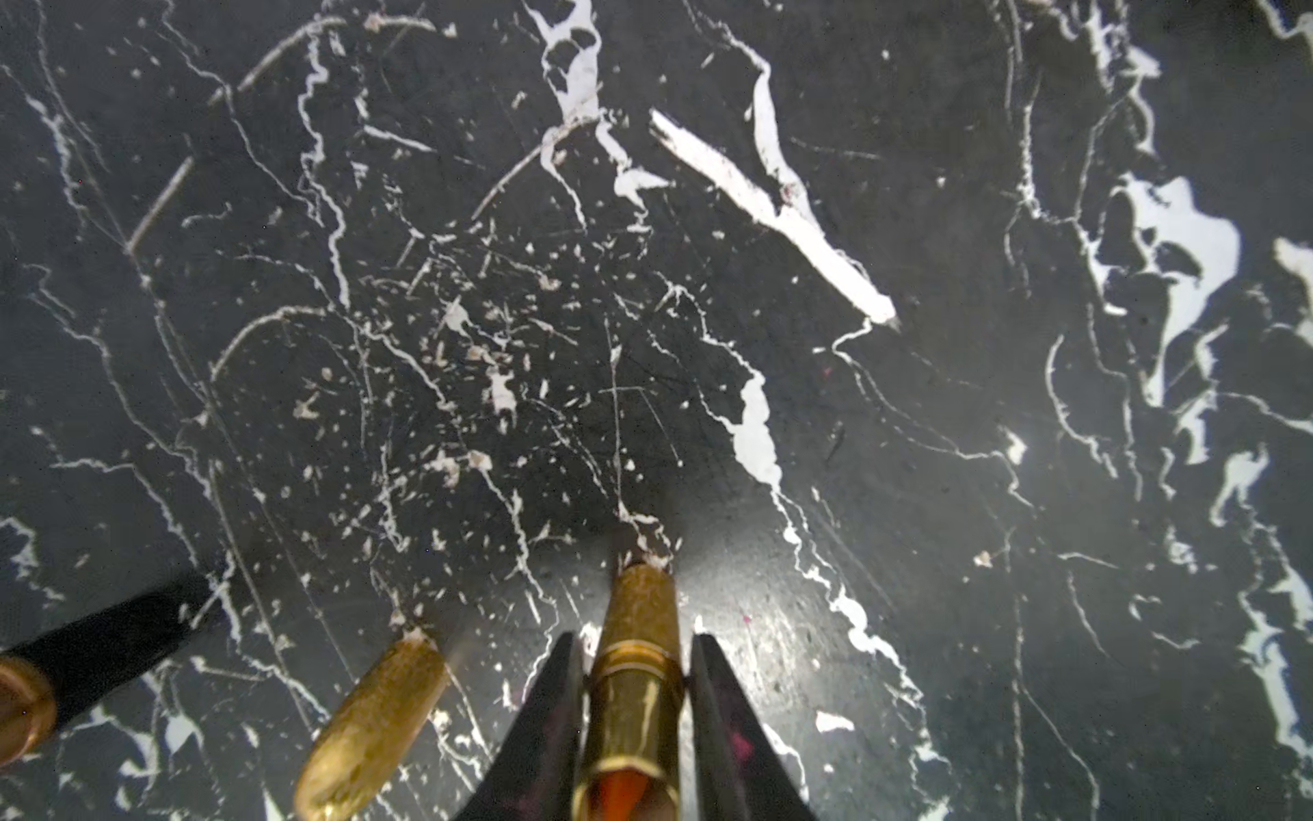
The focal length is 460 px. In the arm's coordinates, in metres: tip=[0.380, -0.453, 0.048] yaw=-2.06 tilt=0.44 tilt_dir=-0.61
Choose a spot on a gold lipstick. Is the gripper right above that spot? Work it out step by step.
Gold lipstick: at (636, 682)
Where the gripper would land: (642, 660)
Gap right in the image ≈ -0.002 m
Gap up in the image ≈ 0.002 m
Image right, in the arm's axes = (cos(yaw), sin(yaw)) = (cos(-2.06), sin(-2.06)) = (-0.470, -0.883)
Image up, in the arm's axes = (-sin(yaw), cos(yaw)) = (0.883, -0.470)
Move = gap right * image right + gap up * image up = -0.002 * (-0.470, -0.883) + 0.002 * (0.883, -0.470) = (0.003, 0.001) m
Goal = tip + move = (0.380, -0.453) + (0.003, 0.001) = (0.383, -0.452) m
Distance to move = sqrt(0.003^2 + 0.001^2) = 0.003 m
Lined up (within 0.02 m)? 0.003 < 0.02, so yes
